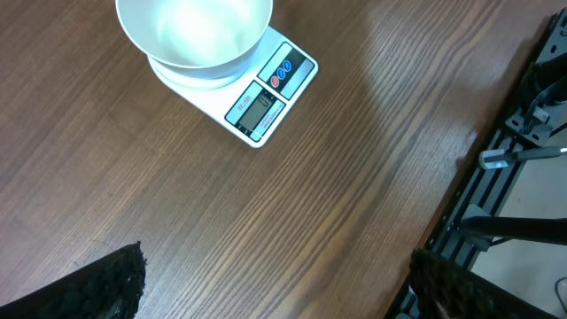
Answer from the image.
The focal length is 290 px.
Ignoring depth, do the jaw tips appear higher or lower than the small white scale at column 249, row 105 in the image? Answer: lower
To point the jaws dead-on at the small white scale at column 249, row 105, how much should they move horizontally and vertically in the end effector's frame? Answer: left: 4.6 centimetres and down: 2.9 centimetres
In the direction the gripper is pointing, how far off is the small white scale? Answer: 30.1 centimetres
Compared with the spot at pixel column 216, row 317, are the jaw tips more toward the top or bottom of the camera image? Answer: top
